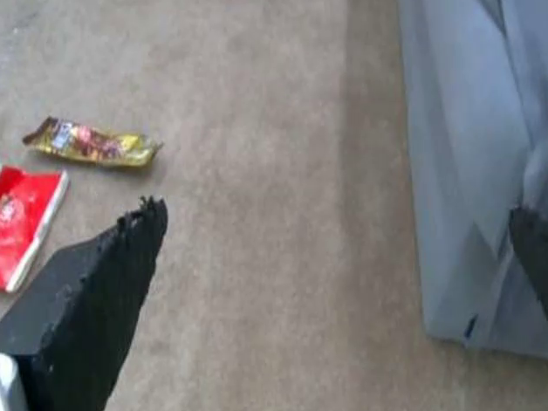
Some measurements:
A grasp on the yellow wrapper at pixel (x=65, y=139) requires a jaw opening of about 2 inches.
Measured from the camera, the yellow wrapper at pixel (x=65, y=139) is 25 inches away.
